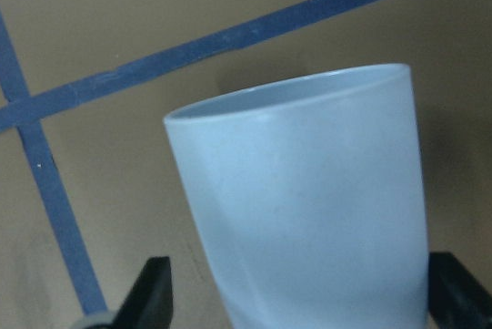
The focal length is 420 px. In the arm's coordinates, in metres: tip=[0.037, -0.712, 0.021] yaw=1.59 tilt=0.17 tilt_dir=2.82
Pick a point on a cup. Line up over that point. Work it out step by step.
Cup: at (301, 169)
Spot straight below the gripper: (297, 264)
Gap right in the picture ≈ -0.003 m
Gap up in the picture ≈ 0.040 m
Picture right, in the arm's axes = (cos(yaw), sin(yaw)) = (cos(1.59), sin(1.59)) = (-0.019, 1.000)
Picture up, in the arm's axes = (-sin(yaw), cos(yaw)) = (-1.000, -0.019)
Move = gap right × picture right + gap up × picture up = -0.003 × (-0.019, 1.000) + 0.040 × (-1.000, -0.019) = (-0.040, -0.004) m
New position = tip + move = (0.037, -0.712) + (-0.040, -0.004) = (-0.003, -0.716) m
Length of the move = √((-0.040)² + (-0.004)²) = 0.040 m
Lined up before the move (within 0.02 m)? 0.040 ≥ 0.02, so no
